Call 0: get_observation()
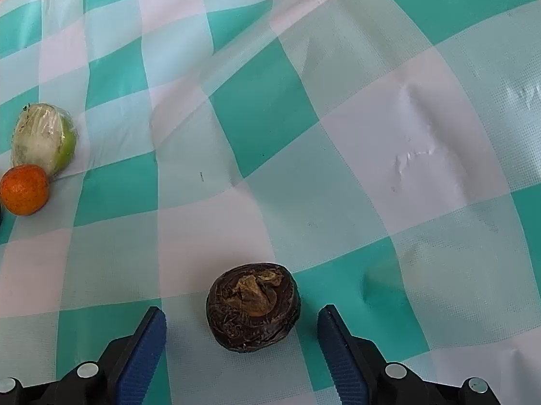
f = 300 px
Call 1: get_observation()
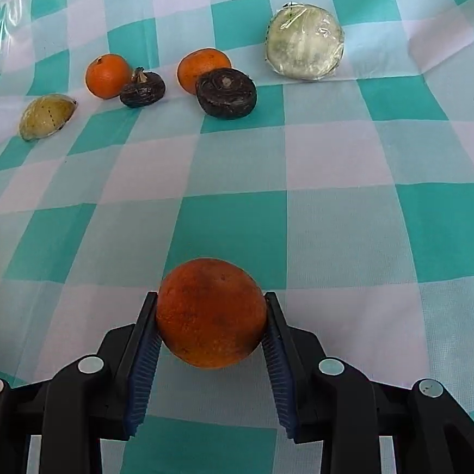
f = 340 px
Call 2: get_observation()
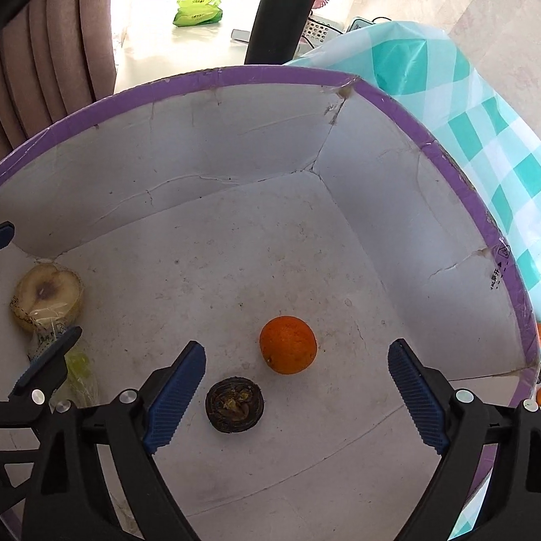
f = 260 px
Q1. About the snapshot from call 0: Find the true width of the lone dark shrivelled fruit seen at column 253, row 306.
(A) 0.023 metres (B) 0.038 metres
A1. (B)

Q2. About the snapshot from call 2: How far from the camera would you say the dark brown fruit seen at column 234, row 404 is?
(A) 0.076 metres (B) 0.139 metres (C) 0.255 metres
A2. (B)

